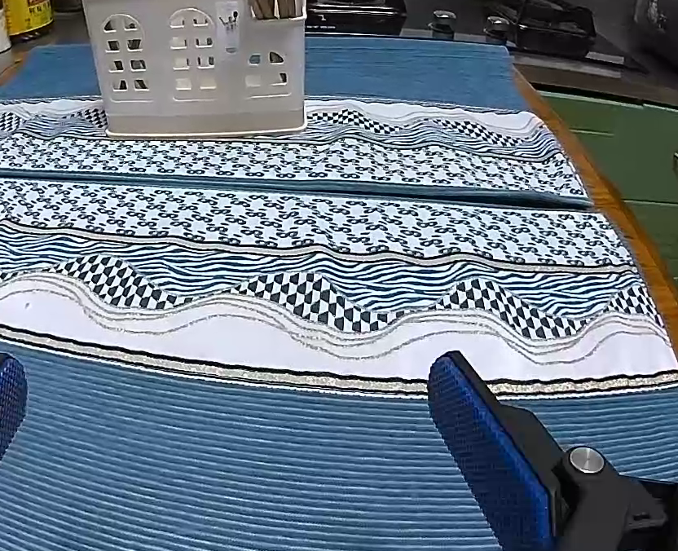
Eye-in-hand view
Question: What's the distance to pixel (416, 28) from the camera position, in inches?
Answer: 32.9 inches

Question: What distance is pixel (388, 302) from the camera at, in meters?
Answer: 0.302 meters

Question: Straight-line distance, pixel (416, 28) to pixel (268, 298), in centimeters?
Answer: 73.3 centimeters

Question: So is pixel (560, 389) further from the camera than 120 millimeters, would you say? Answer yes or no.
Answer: Yes

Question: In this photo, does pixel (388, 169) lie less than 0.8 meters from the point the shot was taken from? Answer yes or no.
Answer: Yes

